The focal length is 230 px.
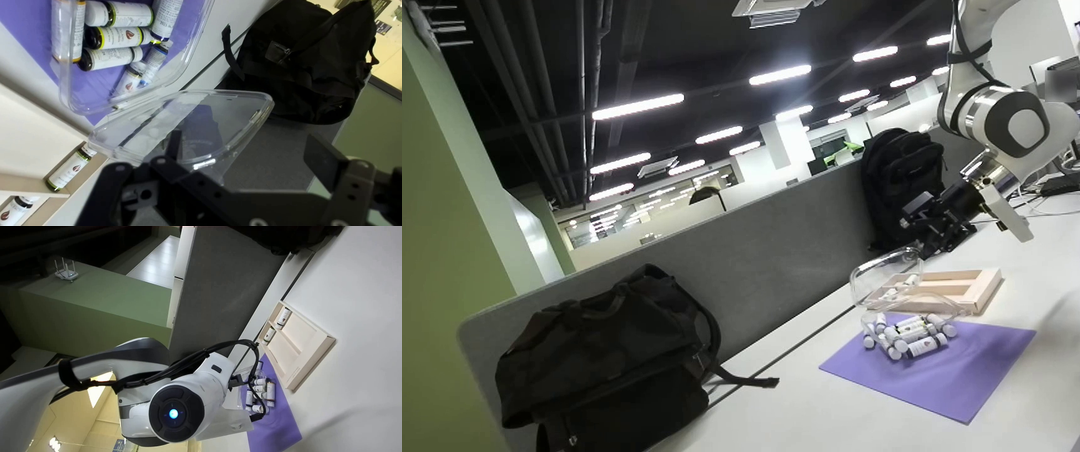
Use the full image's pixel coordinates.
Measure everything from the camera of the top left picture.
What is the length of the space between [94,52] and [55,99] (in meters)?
0.07

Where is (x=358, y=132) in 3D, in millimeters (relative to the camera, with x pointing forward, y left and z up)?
(1861, -1262, -141)

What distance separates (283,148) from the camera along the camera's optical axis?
0.71 metres

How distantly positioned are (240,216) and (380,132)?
7.452ft

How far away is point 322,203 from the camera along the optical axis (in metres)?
0.09

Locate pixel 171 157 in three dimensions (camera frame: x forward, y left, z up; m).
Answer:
(0.124, 0.016, -0.024)

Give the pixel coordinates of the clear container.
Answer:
[85, 110]

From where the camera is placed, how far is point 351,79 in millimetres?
626

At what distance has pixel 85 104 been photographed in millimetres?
303

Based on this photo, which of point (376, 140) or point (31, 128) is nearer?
point (31, 128)

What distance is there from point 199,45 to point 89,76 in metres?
0.25

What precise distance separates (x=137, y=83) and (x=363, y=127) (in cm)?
209.3

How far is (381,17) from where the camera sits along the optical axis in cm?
433.3

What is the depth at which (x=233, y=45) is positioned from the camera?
2.133 ft

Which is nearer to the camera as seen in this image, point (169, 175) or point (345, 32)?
point (169, 175)

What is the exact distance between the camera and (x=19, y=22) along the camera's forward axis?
183 millimetres

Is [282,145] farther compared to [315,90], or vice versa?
[282,145]

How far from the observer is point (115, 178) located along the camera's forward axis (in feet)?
0.33
